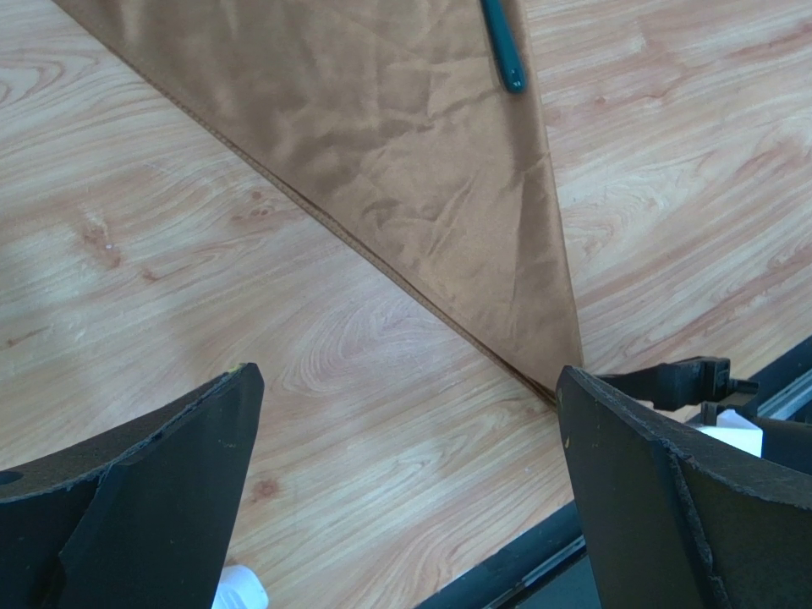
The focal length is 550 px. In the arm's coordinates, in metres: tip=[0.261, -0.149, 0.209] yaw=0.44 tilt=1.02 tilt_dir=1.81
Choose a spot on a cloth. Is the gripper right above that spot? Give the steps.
Cloth: pixel (345, 90)
Going straight down, the gripper lands at: (306, 373)
Offset right in the image: about 0.018 m
Offset up in the image: about 0.185 m
Image right, in the arm's axes = (cos(yaw), sin(yaw)) = (cos(0.44), sin(0.44)) = (0.905, 0.426)
Image up, in the arm's axes = (-sin(yaw), cos(yaw)) = (-0.426, 0.905)
Move = offset right * image right + offset up * image up = 0.018 * (0.905, 0.426) + 0.185 * (-0.426, 0.905) = (-0.063, 0.175) m
New position = tip + move = (0.261, -0.149) + (-0.063, 0.175) = (0.198, 0.026) m
Length of the move = sqrt((-0.063)^2 + 0.175^2) = 0.186 m
Lined up (within 0.02 m)? 0.186 >= 0.02, so no
